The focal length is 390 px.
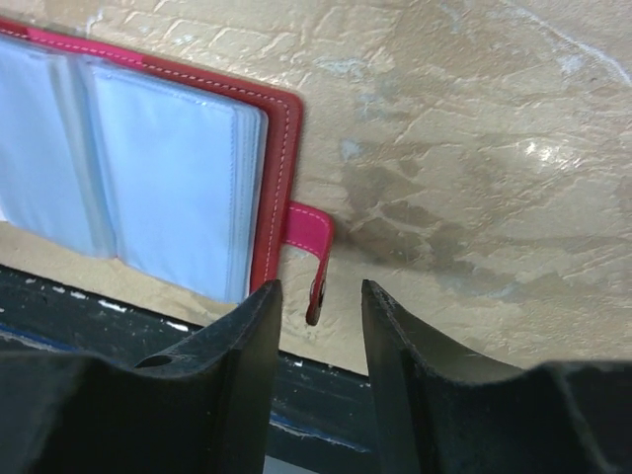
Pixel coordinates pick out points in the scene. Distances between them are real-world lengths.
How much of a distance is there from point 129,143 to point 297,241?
0.243ft

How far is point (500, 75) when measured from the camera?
0.110 metres

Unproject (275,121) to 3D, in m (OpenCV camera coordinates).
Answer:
(-0.017, -0.041, 0.132)

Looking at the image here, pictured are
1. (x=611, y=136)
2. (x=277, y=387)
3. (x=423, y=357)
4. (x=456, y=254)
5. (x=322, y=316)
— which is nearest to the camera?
(x=423, y=357)

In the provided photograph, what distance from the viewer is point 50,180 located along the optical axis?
16.9 cm

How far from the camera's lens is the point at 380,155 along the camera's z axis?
5.25 inches

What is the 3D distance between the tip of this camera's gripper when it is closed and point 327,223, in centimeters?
2.6

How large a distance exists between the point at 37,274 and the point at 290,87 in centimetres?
20.6

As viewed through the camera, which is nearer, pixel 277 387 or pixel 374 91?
pixel 374 91

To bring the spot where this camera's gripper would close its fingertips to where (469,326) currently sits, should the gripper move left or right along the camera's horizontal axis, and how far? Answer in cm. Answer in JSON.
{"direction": "right", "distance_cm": 6.4}

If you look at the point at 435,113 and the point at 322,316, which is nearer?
the point at 435,113

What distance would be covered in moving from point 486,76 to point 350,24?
0.042 meters

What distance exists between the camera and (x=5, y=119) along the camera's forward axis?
0.156 meters

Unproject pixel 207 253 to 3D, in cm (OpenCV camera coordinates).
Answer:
(-5.0, 0.4, 16.7)

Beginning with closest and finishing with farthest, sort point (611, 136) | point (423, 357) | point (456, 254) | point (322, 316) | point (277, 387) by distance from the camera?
point (423, 357)
point (611, 136)
point (456, 254)
point (322, 316)
point (277, 387)

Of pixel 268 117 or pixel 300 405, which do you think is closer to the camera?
pixel 268 117

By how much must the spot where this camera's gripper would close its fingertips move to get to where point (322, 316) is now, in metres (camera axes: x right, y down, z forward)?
(0.001, 0.018, 0.038)

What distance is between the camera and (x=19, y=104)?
148 millimetres

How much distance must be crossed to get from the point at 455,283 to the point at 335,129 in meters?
0.078

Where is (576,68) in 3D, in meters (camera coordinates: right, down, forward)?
(0.069, -0.048, 0.105)

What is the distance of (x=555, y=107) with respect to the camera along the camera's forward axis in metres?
0.111

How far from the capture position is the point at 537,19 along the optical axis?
0.101 m

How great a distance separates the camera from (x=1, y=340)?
0.908ft

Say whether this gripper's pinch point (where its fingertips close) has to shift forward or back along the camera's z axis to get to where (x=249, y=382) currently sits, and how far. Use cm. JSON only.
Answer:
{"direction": "back", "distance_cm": 6.2}

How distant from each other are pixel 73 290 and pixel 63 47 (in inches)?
5.85

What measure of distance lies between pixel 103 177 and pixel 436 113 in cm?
13.3

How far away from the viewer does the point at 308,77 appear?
0.409 ft
